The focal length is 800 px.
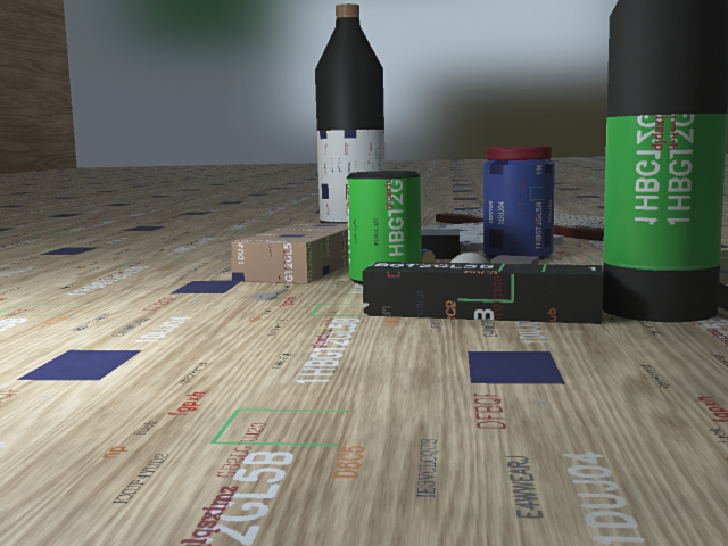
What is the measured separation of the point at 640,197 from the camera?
1.975ft

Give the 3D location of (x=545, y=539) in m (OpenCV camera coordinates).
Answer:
(0.065, 0.095, 0.285)

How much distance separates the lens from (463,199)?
6.104ft

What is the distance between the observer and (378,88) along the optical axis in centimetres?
100.9

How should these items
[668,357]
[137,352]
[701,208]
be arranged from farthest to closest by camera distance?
[701,208], [137,352], [668,357]

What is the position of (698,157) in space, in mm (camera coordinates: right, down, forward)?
(246, -85, 588)

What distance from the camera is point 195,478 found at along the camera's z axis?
34.5 centimetres

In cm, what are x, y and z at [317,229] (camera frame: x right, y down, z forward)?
(-5.3, -5.1, 92.5)

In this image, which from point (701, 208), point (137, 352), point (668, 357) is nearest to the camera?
point (668, 357)

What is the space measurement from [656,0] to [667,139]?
0.100m

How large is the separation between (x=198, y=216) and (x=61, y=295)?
2.691 ft

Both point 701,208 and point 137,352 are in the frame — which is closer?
point 137,352

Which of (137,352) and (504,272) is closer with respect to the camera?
(137,352)

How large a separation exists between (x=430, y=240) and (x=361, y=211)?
0.621 feet

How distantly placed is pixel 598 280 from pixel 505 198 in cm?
32.2

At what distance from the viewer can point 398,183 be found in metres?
0.768

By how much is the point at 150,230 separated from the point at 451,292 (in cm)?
84.6

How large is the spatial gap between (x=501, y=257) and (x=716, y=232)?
0.847ft

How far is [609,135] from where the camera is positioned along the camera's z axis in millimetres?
627

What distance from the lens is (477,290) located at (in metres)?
0.627

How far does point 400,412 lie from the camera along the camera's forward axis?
0.422m

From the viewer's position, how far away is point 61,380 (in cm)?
49.5

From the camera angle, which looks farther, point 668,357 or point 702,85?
point 702,85
